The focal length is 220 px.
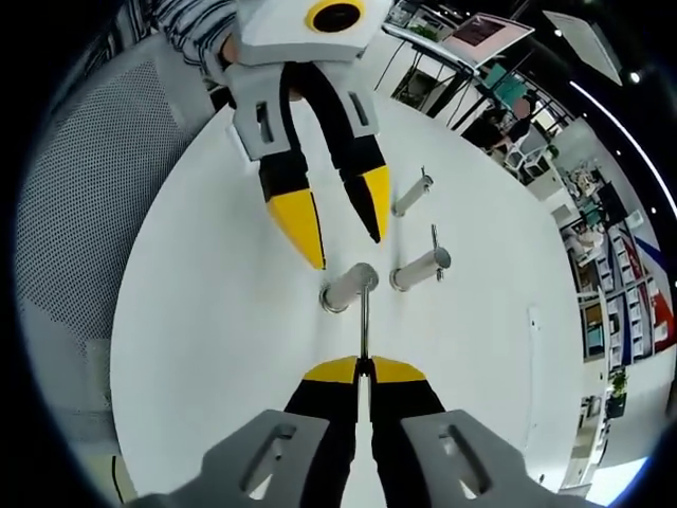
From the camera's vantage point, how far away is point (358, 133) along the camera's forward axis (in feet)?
0.385

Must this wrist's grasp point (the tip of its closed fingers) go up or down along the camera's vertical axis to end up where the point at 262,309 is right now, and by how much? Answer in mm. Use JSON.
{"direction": "up", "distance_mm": 21}

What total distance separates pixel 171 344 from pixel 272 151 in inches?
6.29

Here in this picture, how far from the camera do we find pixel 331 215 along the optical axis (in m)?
0.224

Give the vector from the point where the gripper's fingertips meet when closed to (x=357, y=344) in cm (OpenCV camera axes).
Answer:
(0.0, 1.2, 5.8)

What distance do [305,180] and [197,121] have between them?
24.3 centimetres

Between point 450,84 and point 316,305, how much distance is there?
803 mm

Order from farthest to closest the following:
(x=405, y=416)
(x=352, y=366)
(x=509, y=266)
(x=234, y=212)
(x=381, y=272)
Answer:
(x=509, y=266) → (x=381, y=272) → (x=234, y=212) → (x=352, y=366) → (x=405, y=416)

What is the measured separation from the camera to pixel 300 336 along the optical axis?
16.9 centimetres

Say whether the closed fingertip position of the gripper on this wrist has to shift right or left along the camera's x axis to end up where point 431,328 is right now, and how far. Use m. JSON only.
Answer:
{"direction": "right", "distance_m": 0.079}

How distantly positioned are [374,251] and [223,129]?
243 millimetres

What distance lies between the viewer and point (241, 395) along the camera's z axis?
5.19 inches

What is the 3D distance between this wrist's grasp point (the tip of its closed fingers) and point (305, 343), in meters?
0.060

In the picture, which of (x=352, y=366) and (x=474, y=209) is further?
(x=474, y=209)

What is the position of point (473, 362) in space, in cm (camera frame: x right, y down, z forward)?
(14.8, 12.7, 22.4)

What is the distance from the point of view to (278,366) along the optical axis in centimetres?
15.3

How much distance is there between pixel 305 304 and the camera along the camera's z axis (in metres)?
0.181

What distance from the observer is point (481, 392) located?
212 mm

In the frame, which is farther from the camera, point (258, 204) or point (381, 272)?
point (381, 272)

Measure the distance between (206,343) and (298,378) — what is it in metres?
0.078

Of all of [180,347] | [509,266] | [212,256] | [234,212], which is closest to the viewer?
[180,347]

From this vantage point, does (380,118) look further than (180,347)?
Yes

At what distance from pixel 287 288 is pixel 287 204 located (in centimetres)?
9.2

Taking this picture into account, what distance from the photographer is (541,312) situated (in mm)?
338

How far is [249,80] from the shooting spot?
0.266 feet

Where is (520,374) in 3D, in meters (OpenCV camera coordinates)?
(0.276, 0.189, 0.252)

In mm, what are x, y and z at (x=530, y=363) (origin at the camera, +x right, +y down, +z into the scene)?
(318, 187, 271)
